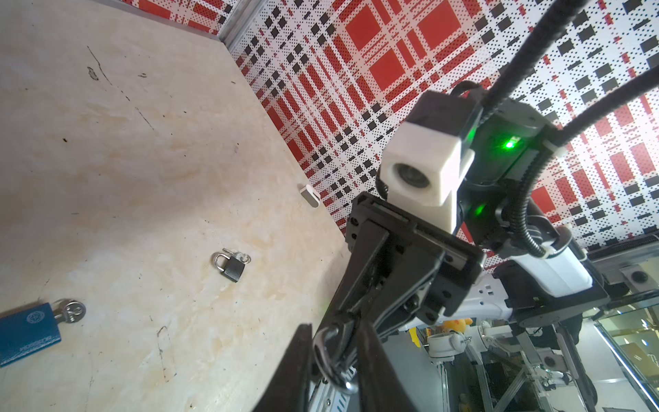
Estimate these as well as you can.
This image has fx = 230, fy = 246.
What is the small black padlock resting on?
It is resting on the pale tabletop.

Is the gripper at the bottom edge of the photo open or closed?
It looks at least partly open, with a gap between its dark, blurry fingers.

How much more must the gripper move forward for its fingers to be level with the point at [231, 267] (millimeters)? Format: JSON
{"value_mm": 238}

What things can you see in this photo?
There is a pale tabletop with a blue padlock and a small black padlock on it, a red, white and black patterned cloth, and black and white robot parts with cables.

Is the gripper more to the left than the point at [231, 267] is? Format: JSON
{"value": false}

